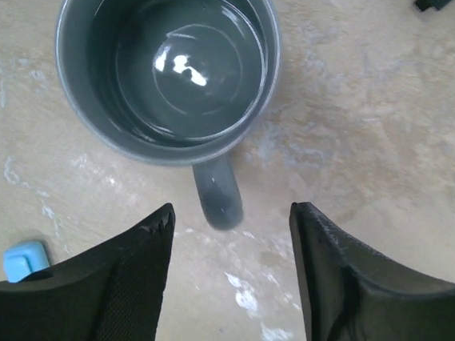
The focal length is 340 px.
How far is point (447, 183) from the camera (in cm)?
24.4
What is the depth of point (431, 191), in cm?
24.4
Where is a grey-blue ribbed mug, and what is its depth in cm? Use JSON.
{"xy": [169, 38], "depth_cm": 20.8}
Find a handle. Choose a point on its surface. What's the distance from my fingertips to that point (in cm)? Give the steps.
Where the fingertips would meet: at (239, 210), depth ≈ 14.8 cm
Handle: at (213, 173), depth ≈ 15.3 cm
Forward = object depth − fingertip depth = 15.3 − 14.8 = 0.5 cm
Right of the fingertips ≈ -1.2 cm
Down from the fingertips ≈ -1.6 cm
Distance = √(forward² + right² + down²) = √(0.5² + (-1.2)² + (-1.6)²) = 2.1 cm
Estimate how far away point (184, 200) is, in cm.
23.3
